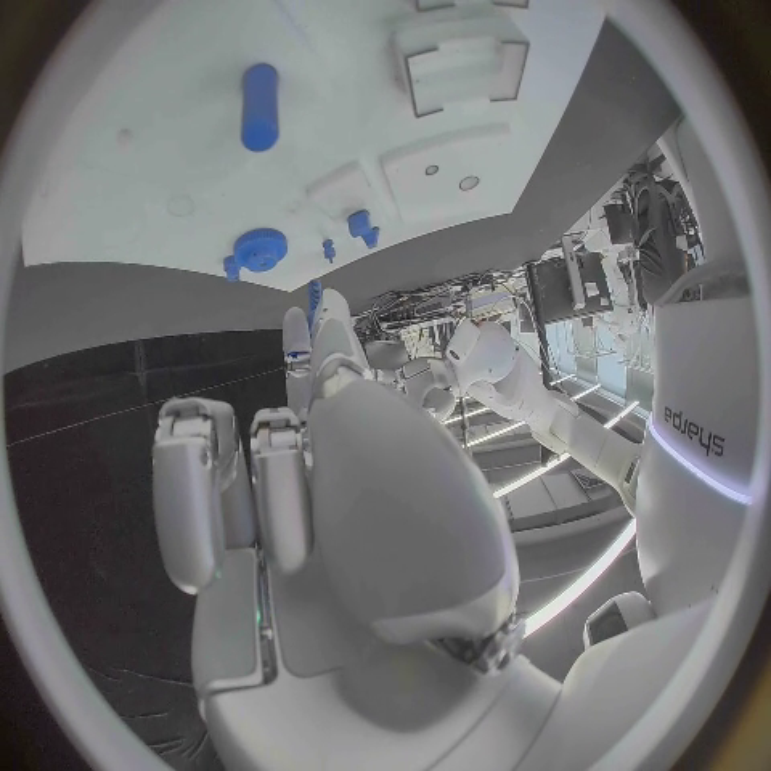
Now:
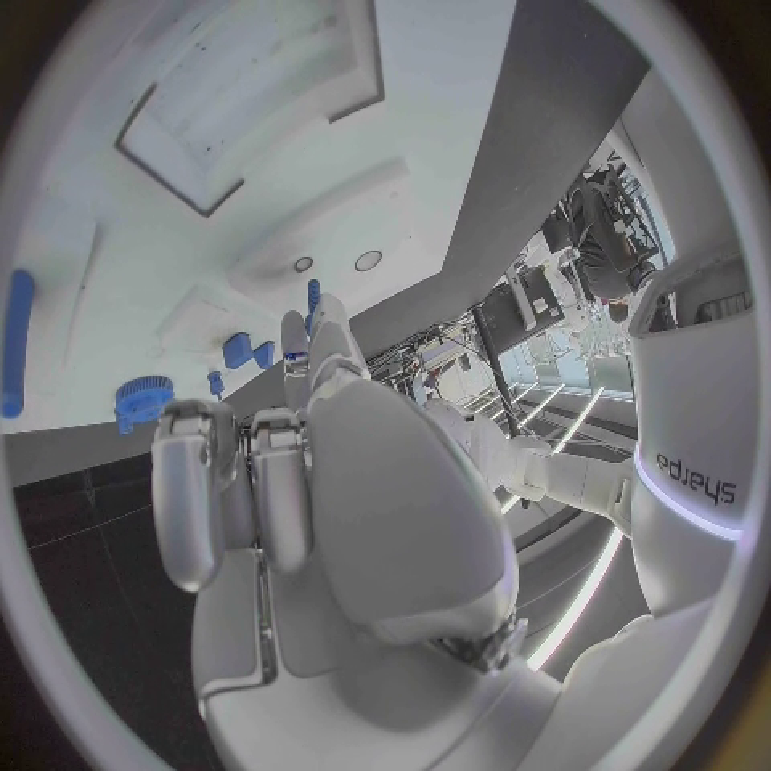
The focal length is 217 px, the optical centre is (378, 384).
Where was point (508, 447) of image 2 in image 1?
[542, 391]
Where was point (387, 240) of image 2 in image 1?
[485, 172]
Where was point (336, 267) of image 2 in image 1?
[447, 181]
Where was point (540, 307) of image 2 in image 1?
[591, 291]
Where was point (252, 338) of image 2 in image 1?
[371, 218]
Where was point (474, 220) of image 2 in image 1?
[544, 179]
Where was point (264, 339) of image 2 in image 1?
[375, 224]
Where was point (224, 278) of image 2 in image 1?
[380, 160]
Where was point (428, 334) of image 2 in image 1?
[482, 278]
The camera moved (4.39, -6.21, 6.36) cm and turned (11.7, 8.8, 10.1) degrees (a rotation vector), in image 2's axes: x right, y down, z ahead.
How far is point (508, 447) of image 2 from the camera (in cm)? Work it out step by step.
Match in image 1: (542, 391)
Lens distortion: too large to triangulate
Depth ≈ 38.1 cm
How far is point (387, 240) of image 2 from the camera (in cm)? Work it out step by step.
Match in image 1: (485, 172)
Lens distortion: too large to triangulate
Depth ≈ 14.6 cm
